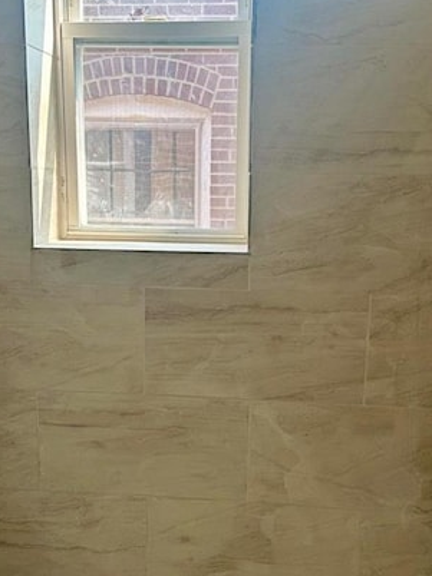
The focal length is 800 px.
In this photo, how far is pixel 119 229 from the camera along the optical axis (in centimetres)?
225

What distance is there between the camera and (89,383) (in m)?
2.09

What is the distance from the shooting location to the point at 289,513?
207cm

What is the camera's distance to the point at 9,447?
2.13 meters

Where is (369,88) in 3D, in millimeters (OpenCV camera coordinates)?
(357, -461, 1902)

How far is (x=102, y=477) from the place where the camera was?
2126 millimetres

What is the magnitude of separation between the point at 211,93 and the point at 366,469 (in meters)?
1.08

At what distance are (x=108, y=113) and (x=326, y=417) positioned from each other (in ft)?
3.34

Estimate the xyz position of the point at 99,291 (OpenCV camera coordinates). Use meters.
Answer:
(-0.30, 0.01, 2.05)

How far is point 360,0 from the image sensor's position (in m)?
1.88

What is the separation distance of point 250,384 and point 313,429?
0.65 ft

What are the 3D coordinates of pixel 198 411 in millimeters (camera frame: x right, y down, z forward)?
(-45, 326, 2064)

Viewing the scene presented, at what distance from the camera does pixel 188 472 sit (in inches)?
82.4

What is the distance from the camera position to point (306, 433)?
2033 millimetres

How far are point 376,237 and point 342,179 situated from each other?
0.53ft

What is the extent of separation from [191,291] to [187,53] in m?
0.65

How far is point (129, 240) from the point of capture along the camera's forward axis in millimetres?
2246

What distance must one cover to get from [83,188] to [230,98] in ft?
1.55
